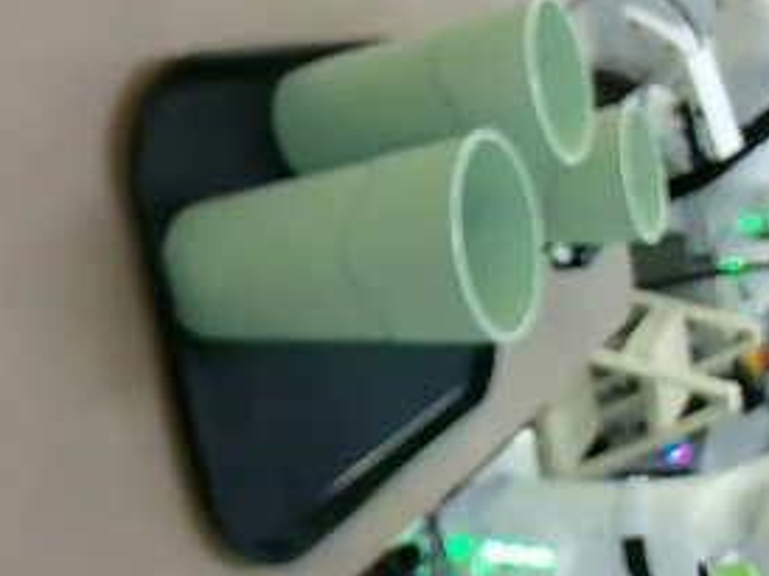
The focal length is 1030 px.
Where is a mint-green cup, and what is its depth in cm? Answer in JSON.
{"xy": [411, 248], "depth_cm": 39.0}
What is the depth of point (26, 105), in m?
0.42
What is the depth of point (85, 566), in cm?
41.4
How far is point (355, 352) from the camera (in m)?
0.61
